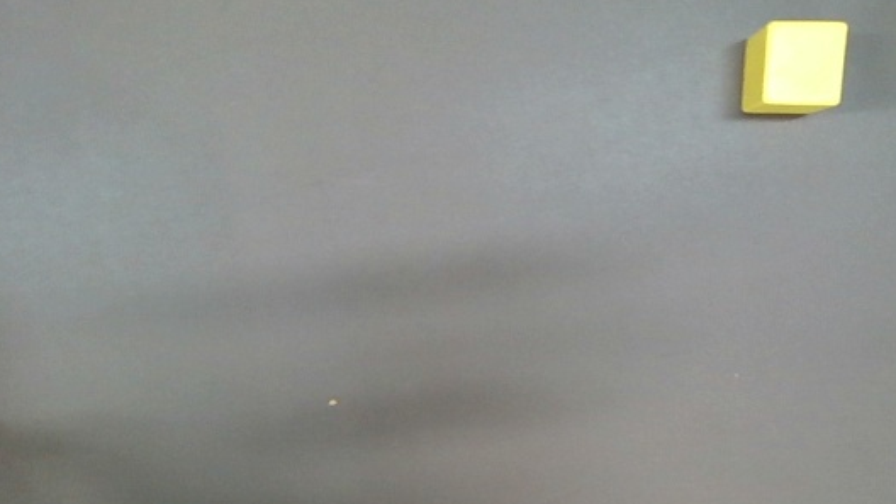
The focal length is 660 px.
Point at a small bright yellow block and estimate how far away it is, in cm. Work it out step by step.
Location: (793, 75)
Opposite edges: (745, 67), (842, 67)
Size in pixels = 842 - 745 = 97 px
Physical size ≈ 6.0 cm
Distance from the camera = focal length × physical size / size in pixels = 660 × 6.0 / 97 = 40.8 cm
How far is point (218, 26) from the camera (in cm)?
45.1
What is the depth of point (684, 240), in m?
0.477
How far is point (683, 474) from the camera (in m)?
0.516
